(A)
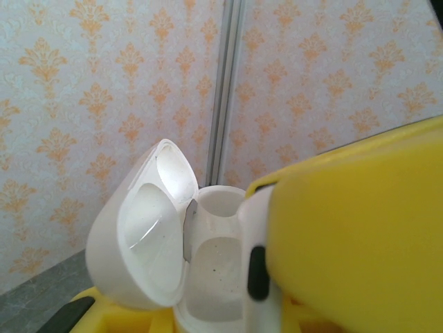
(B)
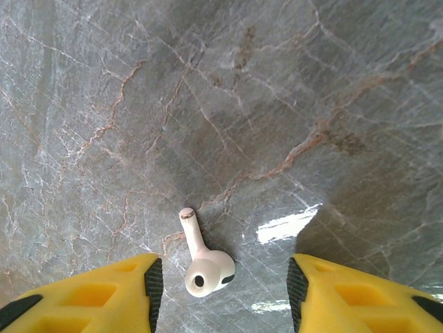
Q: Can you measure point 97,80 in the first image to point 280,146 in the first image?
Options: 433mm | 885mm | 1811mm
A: 433mm
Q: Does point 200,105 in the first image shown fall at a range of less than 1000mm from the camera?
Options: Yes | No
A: Yes
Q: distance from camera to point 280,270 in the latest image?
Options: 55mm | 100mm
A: 100mm
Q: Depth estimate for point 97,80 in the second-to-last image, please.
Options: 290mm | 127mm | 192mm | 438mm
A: 438mm
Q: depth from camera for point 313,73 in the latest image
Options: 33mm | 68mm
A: 68mm
